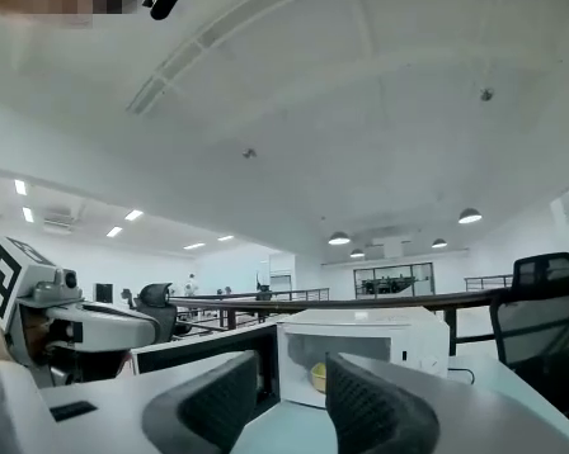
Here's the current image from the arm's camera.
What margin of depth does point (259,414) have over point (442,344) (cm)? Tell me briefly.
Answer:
Behind point (442,344), at a greater camera distance, sits point (259,414), by 10 centimetres.
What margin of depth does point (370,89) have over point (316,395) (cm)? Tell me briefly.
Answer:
Behind point (316,395), at a greater camera distance, sits point (370,89), by 182 centimetres.
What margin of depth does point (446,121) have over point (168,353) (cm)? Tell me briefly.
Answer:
Behind point (168,353), at a greater camera distance, sits point (446,121), by 213 centimetres.
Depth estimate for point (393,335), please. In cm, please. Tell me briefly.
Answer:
The z-distance from the camera to point (393,335) is 33 centimetres.
